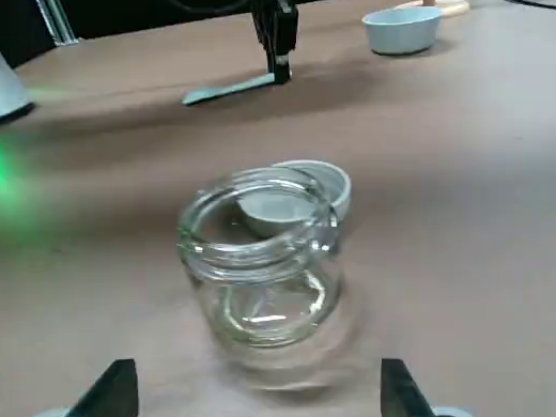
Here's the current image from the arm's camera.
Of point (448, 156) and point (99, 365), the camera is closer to point (99, 365).
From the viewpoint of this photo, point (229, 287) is 219 mm away.
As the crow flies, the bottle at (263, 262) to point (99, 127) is 445 mm.
